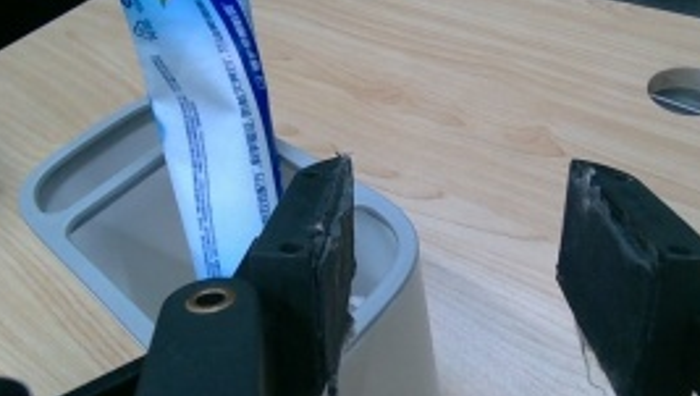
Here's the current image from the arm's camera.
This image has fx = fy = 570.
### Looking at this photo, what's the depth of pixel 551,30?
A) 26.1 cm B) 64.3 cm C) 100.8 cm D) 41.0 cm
D) 41.0 cm

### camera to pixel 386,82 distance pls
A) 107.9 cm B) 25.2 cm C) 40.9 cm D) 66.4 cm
C) 40.9 cm

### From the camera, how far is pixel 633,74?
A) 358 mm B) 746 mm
A) 358 mm

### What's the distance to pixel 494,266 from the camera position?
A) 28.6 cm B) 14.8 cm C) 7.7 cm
A) 28.6 cm

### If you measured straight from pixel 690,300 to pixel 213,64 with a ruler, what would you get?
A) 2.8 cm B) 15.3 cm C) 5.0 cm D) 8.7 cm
B) 15.3 cm

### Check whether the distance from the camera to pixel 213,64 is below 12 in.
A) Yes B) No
A) Yes

